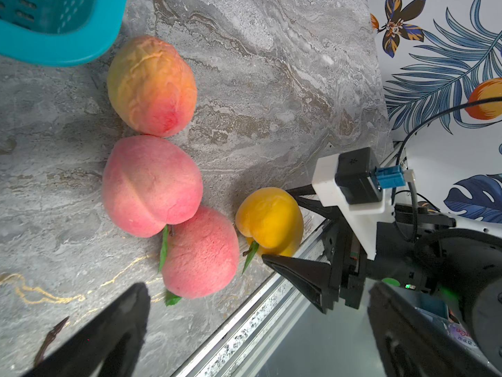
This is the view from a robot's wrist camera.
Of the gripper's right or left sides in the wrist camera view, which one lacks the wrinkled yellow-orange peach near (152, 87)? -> Right.
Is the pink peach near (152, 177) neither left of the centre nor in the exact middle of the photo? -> No.
